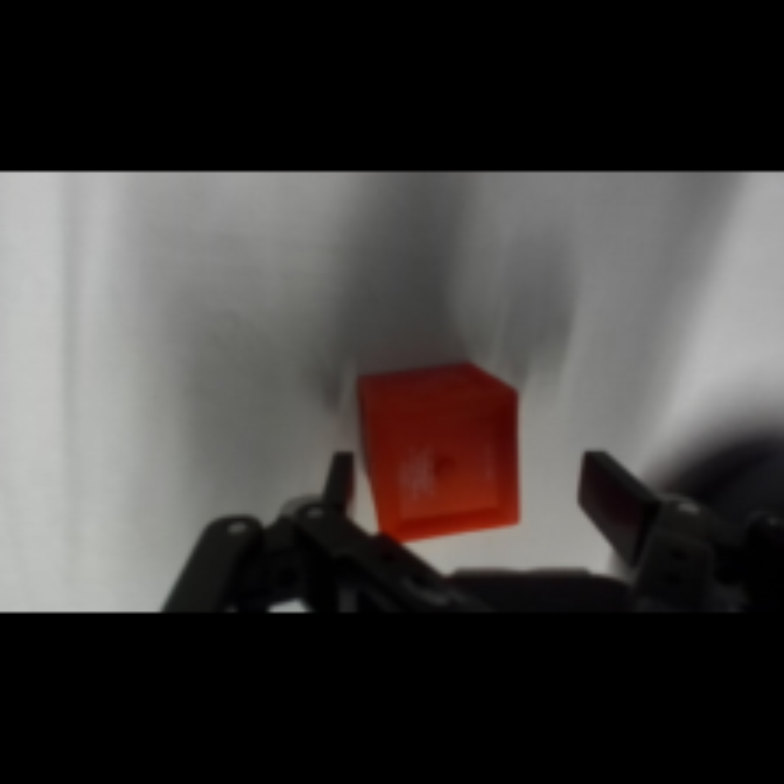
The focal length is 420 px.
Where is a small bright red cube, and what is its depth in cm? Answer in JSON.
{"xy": [439, 449], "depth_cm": 15.2}
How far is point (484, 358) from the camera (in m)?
0.198
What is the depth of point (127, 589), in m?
0.208
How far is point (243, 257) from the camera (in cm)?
17.5
